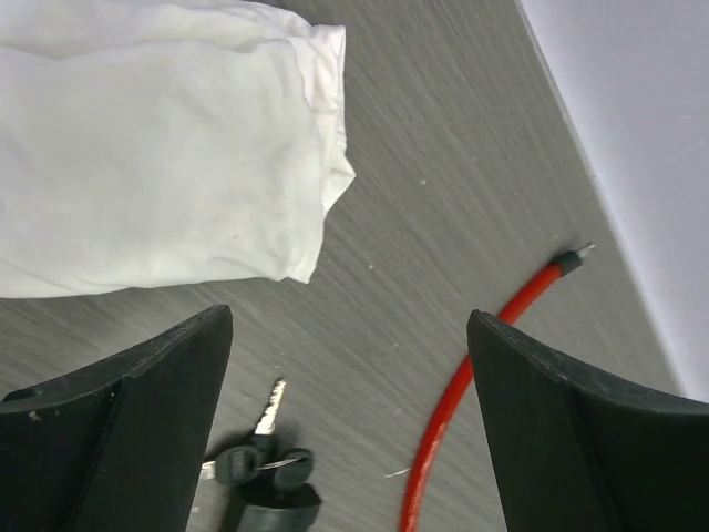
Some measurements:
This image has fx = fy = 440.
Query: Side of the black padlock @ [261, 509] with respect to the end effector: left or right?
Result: Left
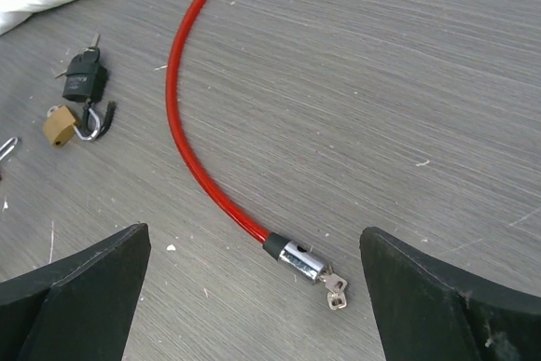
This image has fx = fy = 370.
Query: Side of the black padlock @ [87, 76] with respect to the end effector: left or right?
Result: Left
